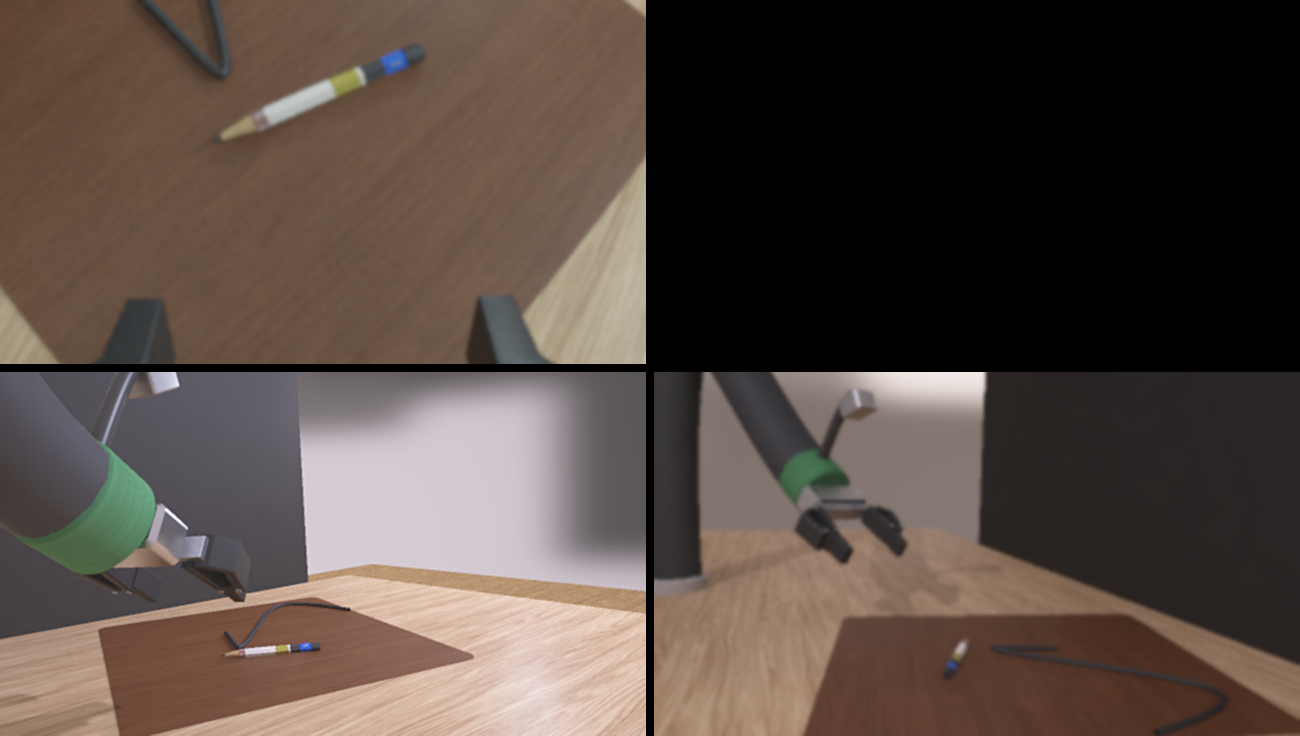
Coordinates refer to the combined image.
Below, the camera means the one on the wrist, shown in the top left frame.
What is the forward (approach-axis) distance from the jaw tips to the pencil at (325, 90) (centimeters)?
15.4 cm
